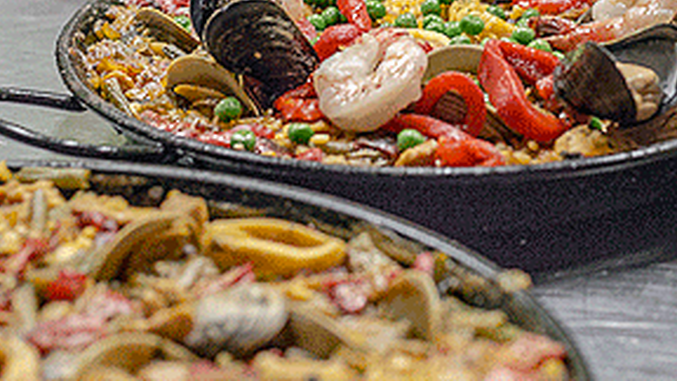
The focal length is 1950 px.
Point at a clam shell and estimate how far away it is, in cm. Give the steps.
Position in the image: (208, 81)
Edge pixels: (170, 67), (259, 111)
Apparent size = sqrt((259 - 170)**2 + (111 - 67)**2) = 99 px
Physical size ~ 4.5 cm
Distance = focal length * physical size / apparent size = 1950 * 4.5 / 99 = 88.6 cm
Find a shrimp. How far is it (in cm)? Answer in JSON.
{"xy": [633, 3], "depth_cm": 93.1}
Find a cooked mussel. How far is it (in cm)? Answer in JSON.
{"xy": [628, 74], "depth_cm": 80.8}
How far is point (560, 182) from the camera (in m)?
0.786
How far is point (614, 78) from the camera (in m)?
0.799
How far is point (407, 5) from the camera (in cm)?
96.0
